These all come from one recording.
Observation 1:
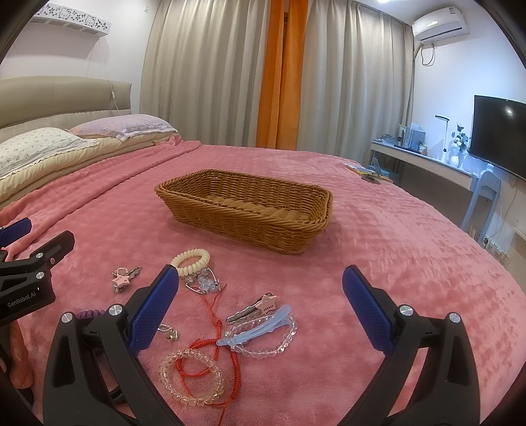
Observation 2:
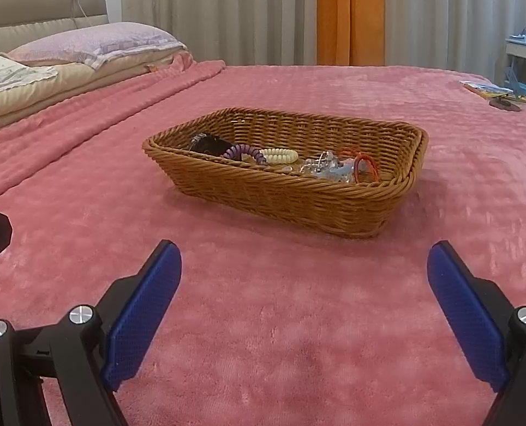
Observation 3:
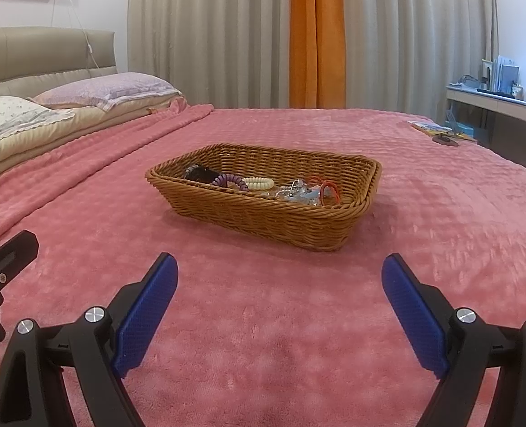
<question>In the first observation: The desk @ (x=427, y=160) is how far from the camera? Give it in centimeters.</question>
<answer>106.6</answer>
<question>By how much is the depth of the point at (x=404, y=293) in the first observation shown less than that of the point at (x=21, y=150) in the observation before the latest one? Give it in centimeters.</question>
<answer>30.4</answer>
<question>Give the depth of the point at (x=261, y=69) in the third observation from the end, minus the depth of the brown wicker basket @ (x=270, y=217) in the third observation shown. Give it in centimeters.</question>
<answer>136.4</answer>
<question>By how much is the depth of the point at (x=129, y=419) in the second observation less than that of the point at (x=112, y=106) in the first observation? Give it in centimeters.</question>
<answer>98.0</answer>
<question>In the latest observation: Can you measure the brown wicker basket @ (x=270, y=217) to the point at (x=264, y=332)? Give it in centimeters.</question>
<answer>12.1</answer>
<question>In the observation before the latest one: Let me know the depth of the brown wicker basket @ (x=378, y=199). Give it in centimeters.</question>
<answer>23.5</answer>
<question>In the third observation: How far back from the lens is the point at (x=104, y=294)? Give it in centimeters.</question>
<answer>23.0</answer>
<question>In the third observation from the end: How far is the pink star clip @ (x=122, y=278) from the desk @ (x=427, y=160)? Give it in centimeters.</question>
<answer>168.1</answer>
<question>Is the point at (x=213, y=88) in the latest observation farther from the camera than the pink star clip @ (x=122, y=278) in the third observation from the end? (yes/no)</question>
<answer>Yes</answer>
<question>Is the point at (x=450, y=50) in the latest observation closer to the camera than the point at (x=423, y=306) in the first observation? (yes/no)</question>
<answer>No</answer>
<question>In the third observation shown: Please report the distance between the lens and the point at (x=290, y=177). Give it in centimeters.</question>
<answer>42.8</answer>
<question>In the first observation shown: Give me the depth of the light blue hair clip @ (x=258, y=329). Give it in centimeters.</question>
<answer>16.5</answer>
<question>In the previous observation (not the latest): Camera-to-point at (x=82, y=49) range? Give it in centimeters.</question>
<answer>83.9</answer>
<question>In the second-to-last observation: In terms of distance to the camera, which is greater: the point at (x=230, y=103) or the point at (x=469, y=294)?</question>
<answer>point at (x=230, y=103)</answer>
